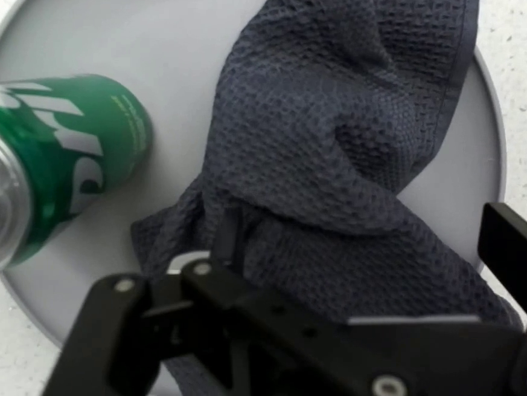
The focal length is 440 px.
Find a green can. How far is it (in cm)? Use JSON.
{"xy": [46, 153], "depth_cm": 12.9}
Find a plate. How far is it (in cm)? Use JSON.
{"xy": [160, 21], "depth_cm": 20.8}
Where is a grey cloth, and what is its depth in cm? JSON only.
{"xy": [288, 118], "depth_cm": 18.4}
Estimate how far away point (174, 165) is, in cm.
22.9
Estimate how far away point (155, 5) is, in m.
0.205
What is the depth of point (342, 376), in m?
0.071
